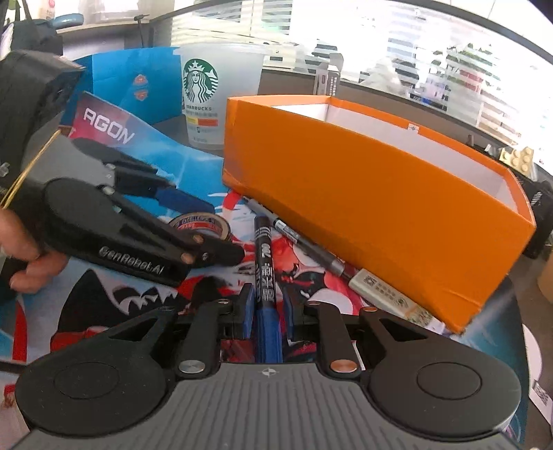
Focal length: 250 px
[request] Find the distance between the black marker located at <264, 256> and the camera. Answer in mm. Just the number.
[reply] 151
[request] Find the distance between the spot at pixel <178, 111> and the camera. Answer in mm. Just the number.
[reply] 594
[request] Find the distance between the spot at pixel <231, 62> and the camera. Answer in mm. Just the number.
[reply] 309
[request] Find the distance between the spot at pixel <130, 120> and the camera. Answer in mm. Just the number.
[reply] 403
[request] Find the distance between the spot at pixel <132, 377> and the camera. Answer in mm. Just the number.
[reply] 48
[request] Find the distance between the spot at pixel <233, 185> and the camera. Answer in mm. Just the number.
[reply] 279
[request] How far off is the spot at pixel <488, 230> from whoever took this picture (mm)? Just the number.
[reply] 111
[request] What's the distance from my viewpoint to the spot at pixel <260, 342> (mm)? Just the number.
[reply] 106
